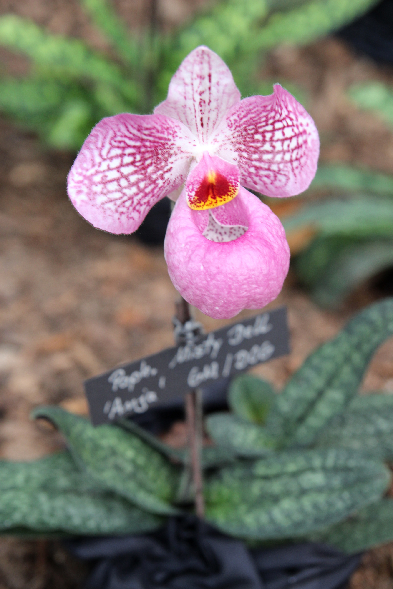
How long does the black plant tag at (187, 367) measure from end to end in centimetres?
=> 8.3 cm
